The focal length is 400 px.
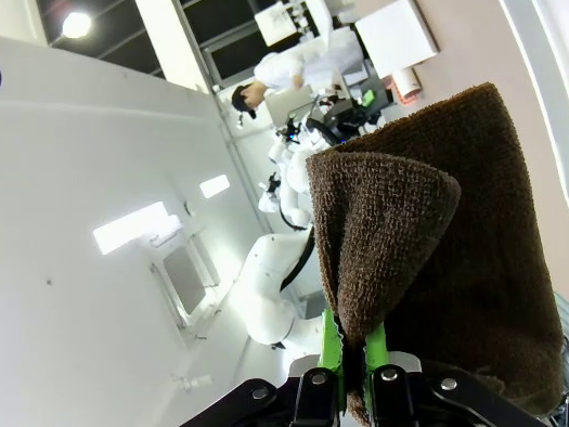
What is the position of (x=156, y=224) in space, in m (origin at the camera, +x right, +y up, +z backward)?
(-1.065, -0.094, -3.179)

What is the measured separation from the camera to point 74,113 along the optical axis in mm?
2547

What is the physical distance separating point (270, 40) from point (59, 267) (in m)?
4.135

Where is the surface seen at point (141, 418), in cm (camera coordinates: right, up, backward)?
(-84.4, -122.1, -202.6)

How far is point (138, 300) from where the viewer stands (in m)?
2.526

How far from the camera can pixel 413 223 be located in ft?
0.367

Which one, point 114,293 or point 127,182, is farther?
point 127,182

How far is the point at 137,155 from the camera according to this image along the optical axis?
328.0 cm

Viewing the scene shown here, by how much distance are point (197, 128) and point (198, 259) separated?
219.5cm

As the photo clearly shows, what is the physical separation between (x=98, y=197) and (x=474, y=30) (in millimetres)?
2620

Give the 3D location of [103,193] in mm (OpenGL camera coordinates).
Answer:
(-1287, 145, -2614)

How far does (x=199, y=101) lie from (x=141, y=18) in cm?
196.0

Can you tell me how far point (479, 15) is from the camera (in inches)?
14.76

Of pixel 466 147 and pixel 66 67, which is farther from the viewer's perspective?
pixel 66 67

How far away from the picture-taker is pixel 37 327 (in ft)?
5.332

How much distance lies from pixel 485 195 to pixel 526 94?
309mm

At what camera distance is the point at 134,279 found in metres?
2.602

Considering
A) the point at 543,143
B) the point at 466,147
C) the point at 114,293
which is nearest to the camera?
the point at 466,147

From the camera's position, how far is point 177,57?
5993 mm

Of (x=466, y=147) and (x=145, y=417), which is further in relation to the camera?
(x=145, y=417)

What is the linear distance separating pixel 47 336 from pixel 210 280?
2093 mm

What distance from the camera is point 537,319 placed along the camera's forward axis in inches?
5.32

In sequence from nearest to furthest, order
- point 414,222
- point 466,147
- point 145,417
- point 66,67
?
point 414,222
point 466,147
point 145,417
point 66,67
